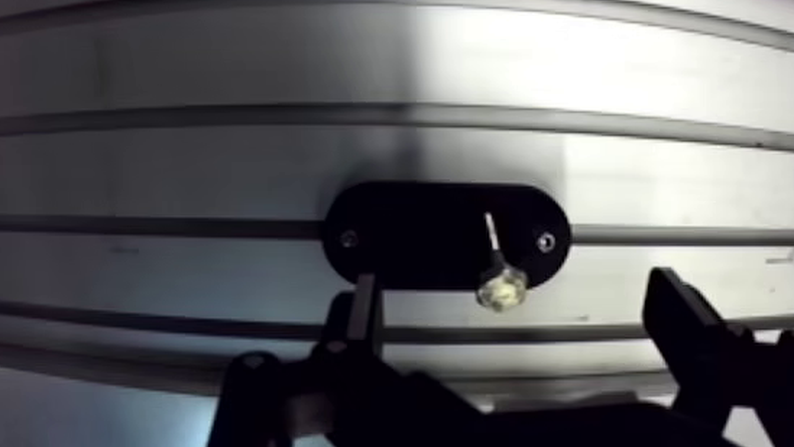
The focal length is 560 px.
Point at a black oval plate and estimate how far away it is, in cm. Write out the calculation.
Location: (417, 236)
Opposite edges: (323, 236), (570, 236)
Span in pixels = 570 − 323 = 247 px
True span ≈ 10.3 cm
Depth = focal length × true span ÷ span in pixels = 560 × 10.3 ÷ 247 = 23.4 cm
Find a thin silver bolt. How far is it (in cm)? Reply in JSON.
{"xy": [499, 268], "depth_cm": 19.4}
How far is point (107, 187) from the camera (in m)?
0.226
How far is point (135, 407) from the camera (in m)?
0.248
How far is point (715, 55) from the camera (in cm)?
21.6
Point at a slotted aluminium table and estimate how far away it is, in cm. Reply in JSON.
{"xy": [243, 149], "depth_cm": 22.4}
